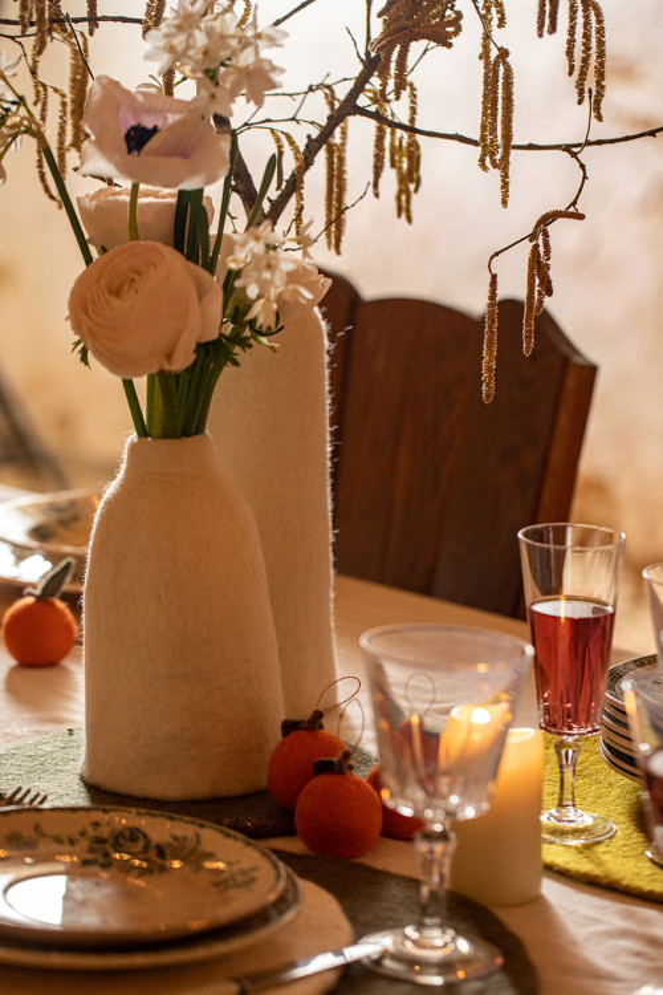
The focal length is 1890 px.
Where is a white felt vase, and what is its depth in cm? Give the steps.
Position in the image: (285, 495)
Endpoints: (281, 332), (309, 710)
Span in pixels = √((309 - 281)² + (710 - 332)²) = 379 px
Physical span ≈ 23.2 cm
Distance from the camera = focal length · physical span / span in pixels = 1890 · 23.2 / 379 = 115.7 cm
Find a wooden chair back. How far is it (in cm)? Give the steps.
Position in the image: (448, 445)
Endpoints: (430, 301), (467, 604)
Span in pixels = √((467 - 430)² + (604 - 301)²) = 305 px
Physical span ≈ 28.3 cm
Distance from the camera = focal length · physical span / span in pixels = 1890 · 28.3 / 305 = 175.4 cm
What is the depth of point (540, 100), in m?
2.411
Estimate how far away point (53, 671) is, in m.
1.326
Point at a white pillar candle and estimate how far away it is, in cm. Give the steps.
Position in the image: (505, 831)
Endpoints: (485, 904), (532, 729)
Span in pixels = √((532 - 485)² + (904 - 729)²) = 181 px
Physical span ≈ 9.3 cm
Distance from the camera = focal length · physical span / span in pixels = 1890 · 9.3 / 181 = 97.1 cm
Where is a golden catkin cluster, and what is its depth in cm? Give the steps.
Position in the image: (531, 295)
Endpoints: (483, 398), (561, 210)
Span in pixels = √((561 - 483)² + (398 - 210)²) = 204 px
Physical span ≈ 11.7 cm
Distance from the camera = focal length · physical span / span in pixels = 1890 · 11.7 / 204 = 108.4 cm
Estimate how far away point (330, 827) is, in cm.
100.0
